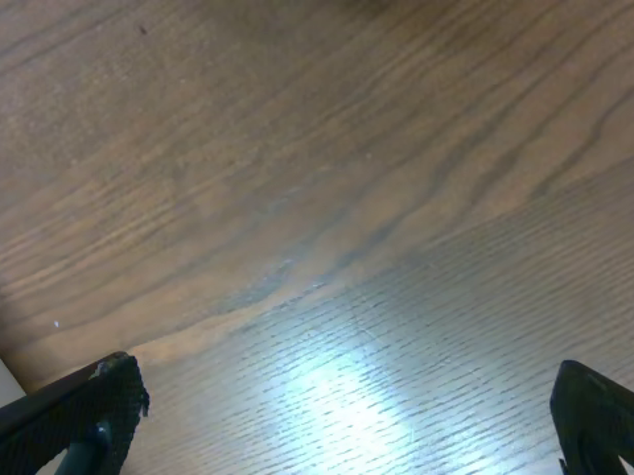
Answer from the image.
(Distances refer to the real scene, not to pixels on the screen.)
Measure the spot at <492, 256> to the spot at <614, 339>, straight line. No need to be exact. -> 9 cm
How far is the spot at <241, 346> from the spot at <567, 70>? No need to be exact. -> 24 cm
Does the spot at <482, 129> appear closer to the camera than the spot at <241, 346> in this picture? -> yes
